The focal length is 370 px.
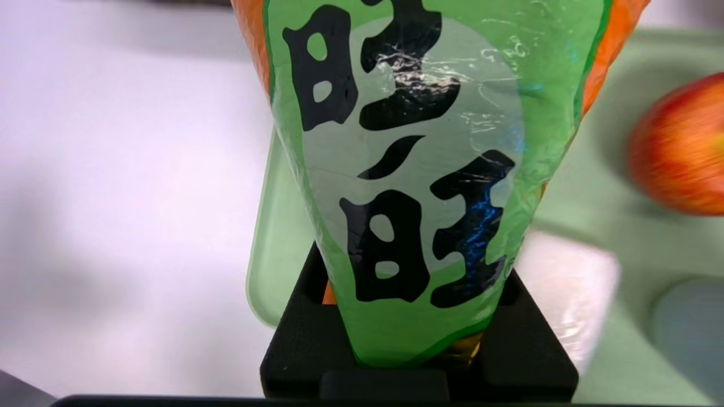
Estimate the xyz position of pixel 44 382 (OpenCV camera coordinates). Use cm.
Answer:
(-36.6, 20.3, 41.6)

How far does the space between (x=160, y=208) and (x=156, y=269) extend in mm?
62

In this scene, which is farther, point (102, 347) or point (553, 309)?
point (102, 347)

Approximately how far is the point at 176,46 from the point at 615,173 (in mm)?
398

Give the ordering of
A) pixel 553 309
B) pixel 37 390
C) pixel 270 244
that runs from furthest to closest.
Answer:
1. pixel 37 390
2. pixel 270 244
3. pixel 553 309

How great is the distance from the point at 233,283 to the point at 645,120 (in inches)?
13.03

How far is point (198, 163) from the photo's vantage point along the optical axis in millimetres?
351

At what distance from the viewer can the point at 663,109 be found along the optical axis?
18.9 centimetres

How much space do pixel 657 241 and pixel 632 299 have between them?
0.137ft

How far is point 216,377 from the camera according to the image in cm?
34.4

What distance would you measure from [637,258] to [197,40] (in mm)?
409

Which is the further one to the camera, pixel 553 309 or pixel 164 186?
pixel 164 186

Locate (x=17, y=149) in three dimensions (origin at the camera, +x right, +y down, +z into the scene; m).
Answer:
(-0.415, -0.067, 0.434)

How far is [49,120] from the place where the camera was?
417mm

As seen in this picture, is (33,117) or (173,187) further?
(33,117)

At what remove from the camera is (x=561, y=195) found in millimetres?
255

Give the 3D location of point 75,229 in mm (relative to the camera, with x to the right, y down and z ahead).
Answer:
(-321, 27, 403)

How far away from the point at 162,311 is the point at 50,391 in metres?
0.194

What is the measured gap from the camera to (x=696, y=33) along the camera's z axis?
0.754ft

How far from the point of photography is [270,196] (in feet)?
1.067

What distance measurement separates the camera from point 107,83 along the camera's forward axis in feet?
1.279

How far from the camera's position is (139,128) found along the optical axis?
0.375 metres

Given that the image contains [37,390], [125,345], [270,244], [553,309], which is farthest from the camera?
[37,390]
